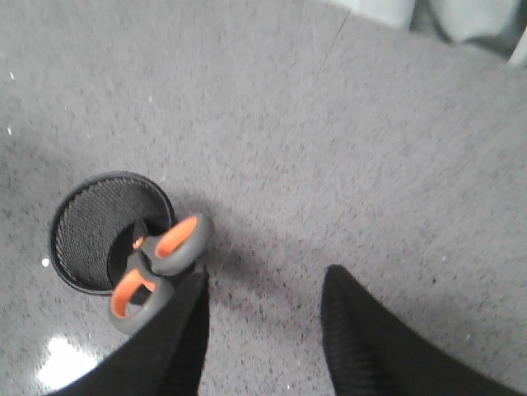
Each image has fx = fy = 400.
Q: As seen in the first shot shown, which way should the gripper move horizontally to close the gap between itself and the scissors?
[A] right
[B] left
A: B
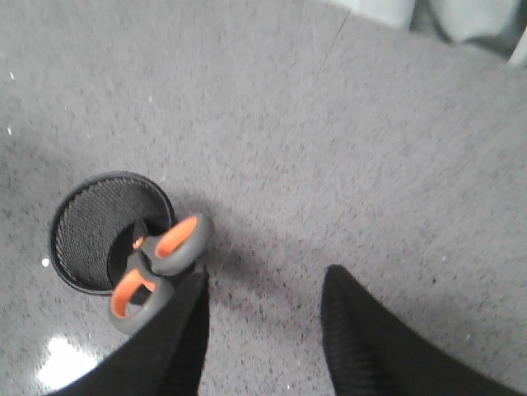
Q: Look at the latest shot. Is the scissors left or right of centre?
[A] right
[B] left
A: B
